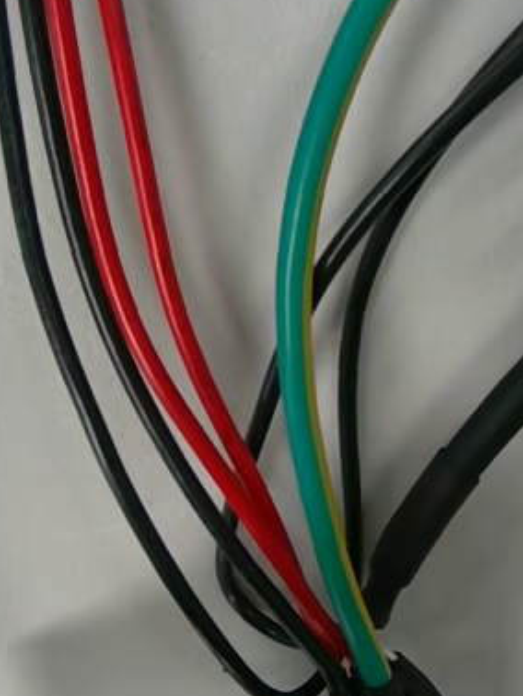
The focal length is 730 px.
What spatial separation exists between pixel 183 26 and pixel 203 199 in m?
0.016

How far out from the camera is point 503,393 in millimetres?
73

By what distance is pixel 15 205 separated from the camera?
80 millimetres

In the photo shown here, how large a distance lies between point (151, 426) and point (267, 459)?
1.6 centimetres

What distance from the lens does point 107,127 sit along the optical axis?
0.079 m

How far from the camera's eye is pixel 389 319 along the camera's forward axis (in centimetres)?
7.9

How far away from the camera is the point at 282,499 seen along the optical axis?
0.088 m

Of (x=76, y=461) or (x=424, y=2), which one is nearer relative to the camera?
(x=424, y=2)

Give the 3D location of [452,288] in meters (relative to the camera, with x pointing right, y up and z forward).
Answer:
(0.020, 0.006, 0.076)

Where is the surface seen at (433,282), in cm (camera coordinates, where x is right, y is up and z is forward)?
(1.8, 0.7, 7.6)

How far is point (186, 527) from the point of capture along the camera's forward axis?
93mm

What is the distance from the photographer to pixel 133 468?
0.299ft

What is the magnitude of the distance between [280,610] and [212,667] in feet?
0.082

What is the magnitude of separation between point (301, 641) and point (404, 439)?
0.086ft

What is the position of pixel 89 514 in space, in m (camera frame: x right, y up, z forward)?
(-0.022, -0.022, 0.094)

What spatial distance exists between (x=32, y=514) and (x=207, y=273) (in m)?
0.041

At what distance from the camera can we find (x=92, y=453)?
0.084 metres

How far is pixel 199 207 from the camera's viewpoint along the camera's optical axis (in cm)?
8.0
